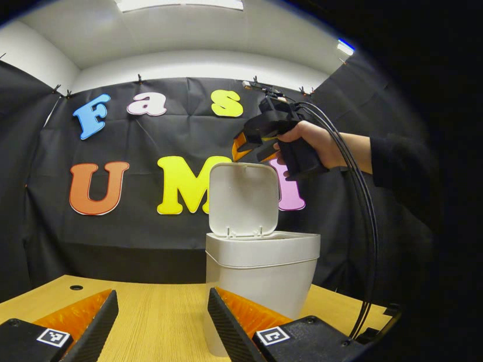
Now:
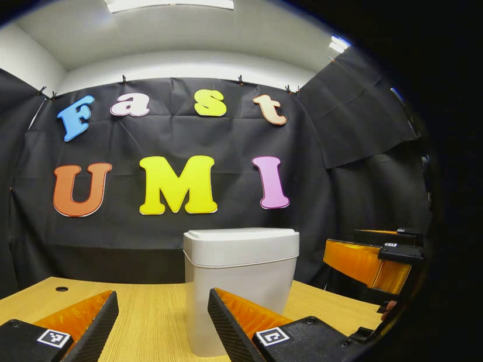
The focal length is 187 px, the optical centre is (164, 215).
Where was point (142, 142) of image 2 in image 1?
[160, 142]
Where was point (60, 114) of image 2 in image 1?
[76, 113]
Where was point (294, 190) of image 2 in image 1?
[310, 193]
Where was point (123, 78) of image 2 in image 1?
[139, 77]
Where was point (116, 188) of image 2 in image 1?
[134, 187]
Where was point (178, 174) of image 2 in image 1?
[196, 174]
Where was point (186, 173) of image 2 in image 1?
[204, 174]
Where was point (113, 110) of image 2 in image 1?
[129, 109]
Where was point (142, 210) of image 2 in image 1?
[159, 210]
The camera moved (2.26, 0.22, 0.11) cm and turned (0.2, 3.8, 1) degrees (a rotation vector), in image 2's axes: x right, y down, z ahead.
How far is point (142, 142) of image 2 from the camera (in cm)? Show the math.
Same point in image 1: (160, 142)
Lens distortion: too large to triangulate
Depth: about 81.3 cm
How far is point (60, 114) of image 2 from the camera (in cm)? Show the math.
Same point in image 1: (76, 113)
Lens distortion: too large to triangulate
Depth: about 79.4 cm
